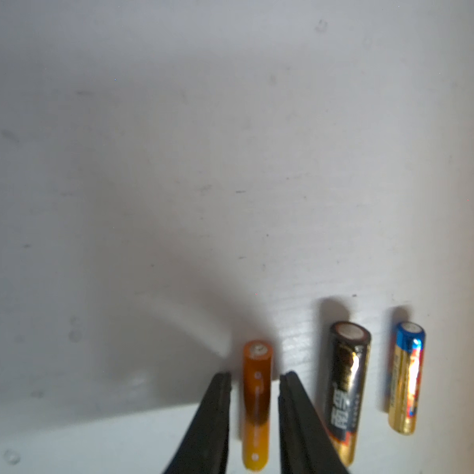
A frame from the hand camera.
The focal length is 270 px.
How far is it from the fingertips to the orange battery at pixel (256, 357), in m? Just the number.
0.014
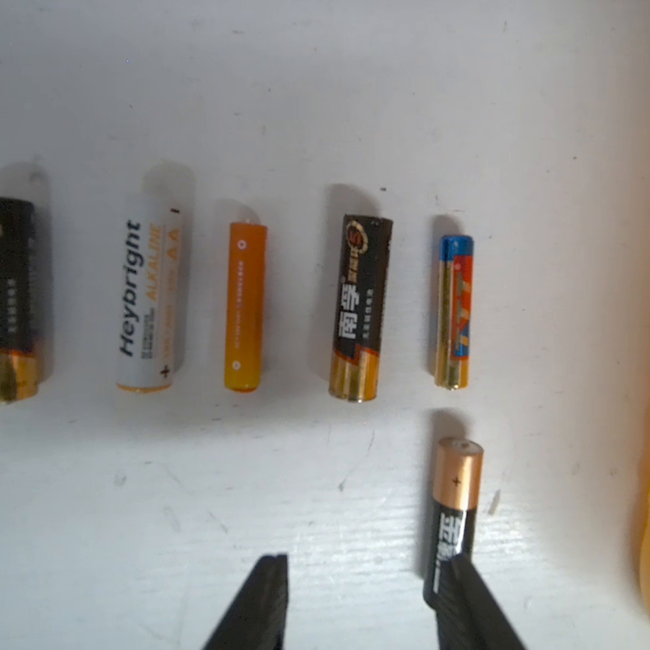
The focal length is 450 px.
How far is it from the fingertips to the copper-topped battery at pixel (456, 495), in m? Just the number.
0.045
